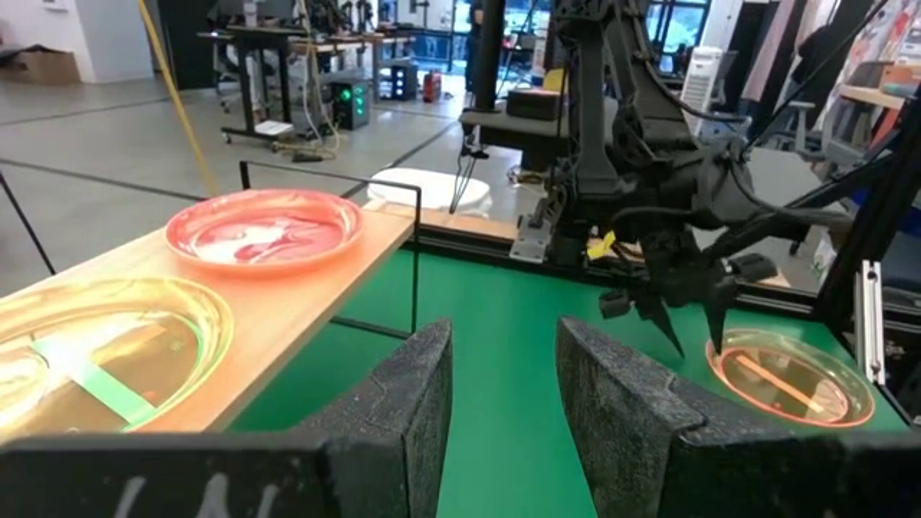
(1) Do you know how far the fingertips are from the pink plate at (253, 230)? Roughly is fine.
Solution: 14 in
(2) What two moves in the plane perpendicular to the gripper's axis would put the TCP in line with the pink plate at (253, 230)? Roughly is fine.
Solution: left by 7 in; down by 2 in
